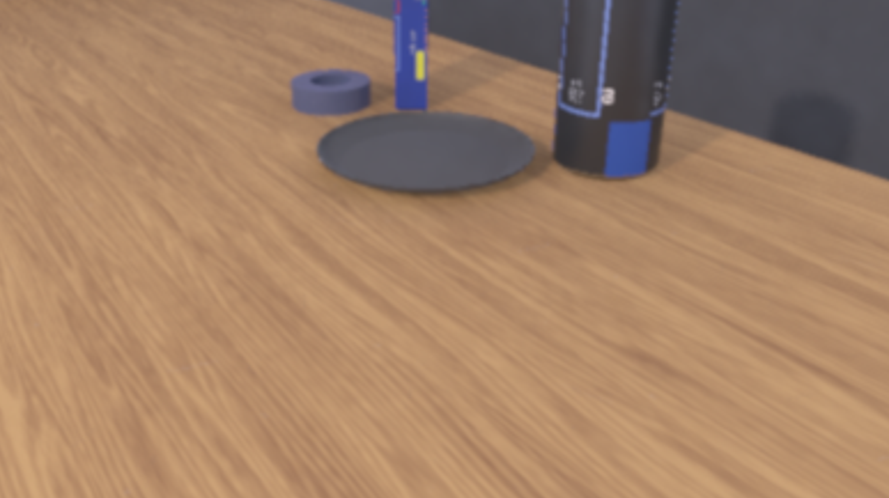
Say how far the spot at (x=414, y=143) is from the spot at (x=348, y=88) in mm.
91

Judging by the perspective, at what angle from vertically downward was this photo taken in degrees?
62

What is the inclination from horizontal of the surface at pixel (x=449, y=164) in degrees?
0

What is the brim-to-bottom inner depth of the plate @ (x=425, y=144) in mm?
9

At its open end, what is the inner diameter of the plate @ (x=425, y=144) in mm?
137

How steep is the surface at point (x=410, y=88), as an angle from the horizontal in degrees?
90

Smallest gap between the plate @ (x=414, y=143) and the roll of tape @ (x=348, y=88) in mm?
43

